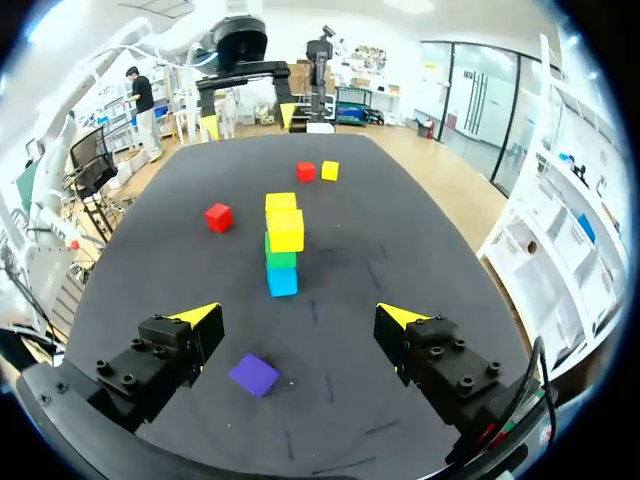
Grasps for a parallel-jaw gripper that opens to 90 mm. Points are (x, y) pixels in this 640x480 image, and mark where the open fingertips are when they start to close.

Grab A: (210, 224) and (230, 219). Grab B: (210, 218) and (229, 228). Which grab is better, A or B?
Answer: B

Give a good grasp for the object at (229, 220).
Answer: [[206, 232], [235, 212]]

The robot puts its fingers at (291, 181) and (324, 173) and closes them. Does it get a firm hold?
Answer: No

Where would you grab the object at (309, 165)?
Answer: [[293, 176], [317, 173]]

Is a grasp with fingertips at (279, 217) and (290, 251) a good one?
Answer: No

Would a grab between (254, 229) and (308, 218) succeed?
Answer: Yes

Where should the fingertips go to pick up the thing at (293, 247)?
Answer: [[258, 235], [310, 230]]

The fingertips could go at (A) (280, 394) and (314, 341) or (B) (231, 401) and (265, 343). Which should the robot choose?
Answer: B

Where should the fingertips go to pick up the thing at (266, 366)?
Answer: [[236, 360], [283, 394]]

